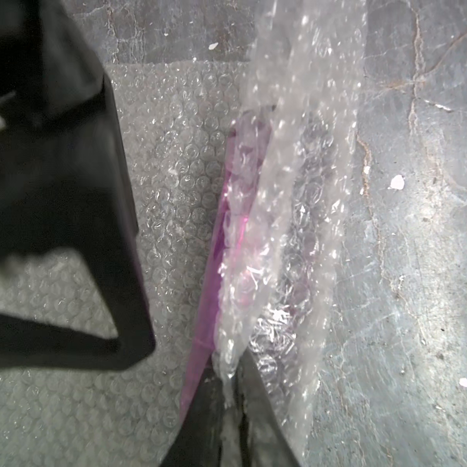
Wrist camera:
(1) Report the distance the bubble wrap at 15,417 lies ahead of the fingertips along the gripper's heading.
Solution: Roughly 4.1 cm ahead of the tips.
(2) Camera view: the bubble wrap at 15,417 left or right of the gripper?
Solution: Hmm, left.
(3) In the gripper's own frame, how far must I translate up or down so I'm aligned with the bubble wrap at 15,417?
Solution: Go 10.2 cm down.
